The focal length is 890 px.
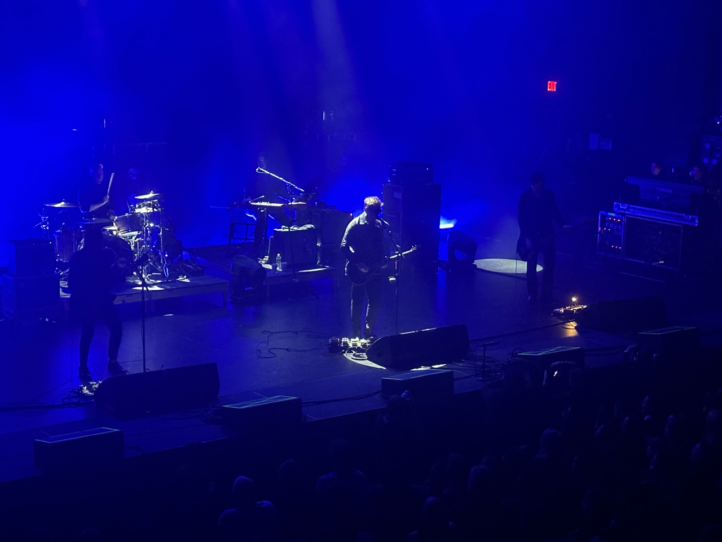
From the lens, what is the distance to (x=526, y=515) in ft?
15.5

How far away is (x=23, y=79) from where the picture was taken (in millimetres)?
12930

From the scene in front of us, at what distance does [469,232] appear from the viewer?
17.6 metres

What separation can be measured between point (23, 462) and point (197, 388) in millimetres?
1596

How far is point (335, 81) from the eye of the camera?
16.1 meters

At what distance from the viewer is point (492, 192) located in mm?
19094

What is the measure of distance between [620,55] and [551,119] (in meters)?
1.95

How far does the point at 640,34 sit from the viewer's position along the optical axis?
17500 mm

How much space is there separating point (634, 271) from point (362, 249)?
6.06 metres

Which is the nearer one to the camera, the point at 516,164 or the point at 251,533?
the point at 251,533

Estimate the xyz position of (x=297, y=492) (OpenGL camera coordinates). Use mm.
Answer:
(-359, -1253, -5059)

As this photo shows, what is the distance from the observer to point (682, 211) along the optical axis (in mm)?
13086

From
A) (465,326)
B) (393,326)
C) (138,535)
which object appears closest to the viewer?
(138,535)

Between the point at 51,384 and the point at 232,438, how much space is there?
2623 millimetres

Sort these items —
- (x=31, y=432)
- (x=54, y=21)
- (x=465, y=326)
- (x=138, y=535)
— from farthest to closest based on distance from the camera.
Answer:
(x=54, y=21) → (x=465, y=326) → (x=31, y=432) → (x=138, y=535)

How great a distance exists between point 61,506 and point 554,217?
726 cm

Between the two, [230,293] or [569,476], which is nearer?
[569,476]

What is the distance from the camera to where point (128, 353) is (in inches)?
355

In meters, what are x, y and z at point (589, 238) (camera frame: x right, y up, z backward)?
(4.11, 0.58, -16.05)

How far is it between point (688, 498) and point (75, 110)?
11185 mm

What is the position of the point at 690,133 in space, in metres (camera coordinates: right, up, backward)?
(6.14, 2.56, -16.66)

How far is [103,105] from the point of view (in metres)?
13.7

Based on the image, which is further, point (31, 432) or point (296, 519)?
point (31, 432)
